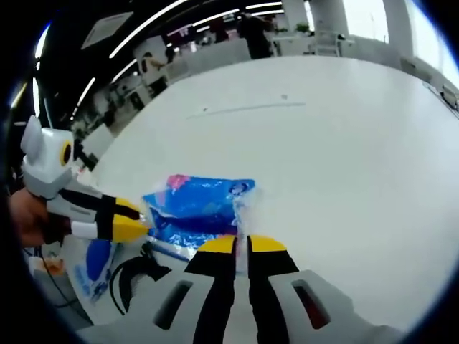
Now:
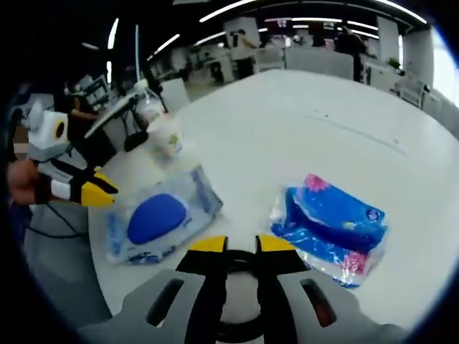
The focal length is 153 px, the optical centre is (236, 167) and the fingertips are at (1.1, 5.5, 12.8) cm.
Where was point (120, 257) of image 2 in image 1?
[90, 294]
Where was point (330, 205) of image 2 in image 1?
[191, 196]
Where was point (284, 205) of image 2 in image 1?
[149, 211]
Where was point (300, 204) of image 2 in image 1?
[154, 206]
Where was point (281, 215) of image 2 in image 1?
[151, 221]
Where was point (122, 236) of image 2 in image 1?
[87, 278]
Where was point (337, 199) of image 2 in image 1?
[198, 188]
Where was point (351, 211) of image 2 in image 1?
[212, 194]
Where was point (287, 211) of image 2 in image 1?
[153, 216]
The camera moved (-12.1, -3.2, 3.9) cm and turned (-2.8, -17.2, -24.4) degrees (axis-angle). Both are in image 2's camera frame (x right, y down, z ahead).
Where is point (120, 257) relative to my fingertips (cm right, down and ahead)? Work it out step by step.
In image 1: (90, 294)
Lens distortion: large, but it has little effect on this depth
Corrected for the turn = (90, 294) rotated by (2.8, 17.2, 24.4) degrees = (135, 211)
Disparity in y = 211 − 257 = -46 px
Pixels from centre = 211 − 167 = 44 px
Depth = (focal length × move down − pixels from centre × move ahead) ÷ disparity = (153 × (-3.2) − 44 × 3.9) ÷ (-46) = (-489.6 − 171.6) ÷ (-46) = -661.2 ÷ (-46) = 14.4 cm
Right of the camera ≈ -16.9 cm
Down from the camera ≈ 13.1 cm
From the fingertips = (right, down, depth) − fingertips = (-16.9, 13.1, 14.4) − (1.1, 5.5, 12.8) = (-18.0, 7.6, 1.6) cm
Between the fingers? no
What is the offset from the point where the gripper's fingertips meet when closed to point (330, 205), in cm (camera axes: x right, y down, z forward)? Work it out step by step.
In image 1: (191, 196)
Lens distortion: too large to triangulate
Estimated depth ≈ 15.4 cm
Right of the camera ≈ 11.4 cm
Down from the camera ≈ 4.5 cm
From the fingertips = (right, down, depth) − fingertips = (11.4, 4.5, 15.4) − (1.1, 5.5, 12.8) = (10.3, -1.0, 2.6) cm
Between the fingers? no
